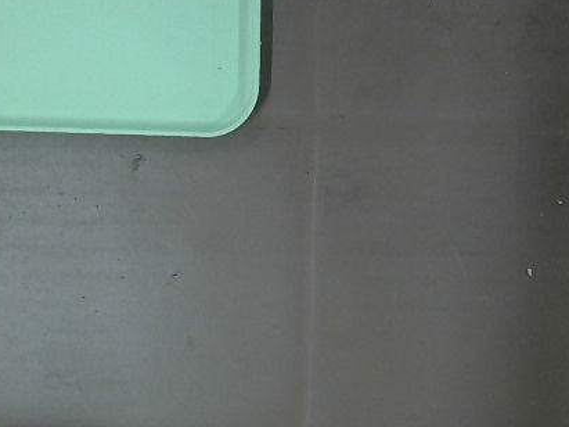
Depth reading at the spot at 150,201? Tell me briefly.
44.2 cm or so.

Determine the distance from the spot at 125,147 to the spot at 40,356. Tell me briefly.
Looks like 16.2 cm.

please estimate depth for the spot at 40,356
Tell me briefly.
Looks like 45.7 cm.

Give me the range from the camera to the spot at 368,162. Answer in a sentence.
That's 43.8 cm.

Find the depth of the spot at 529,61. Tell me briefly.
About 42.8 cm from the camera.

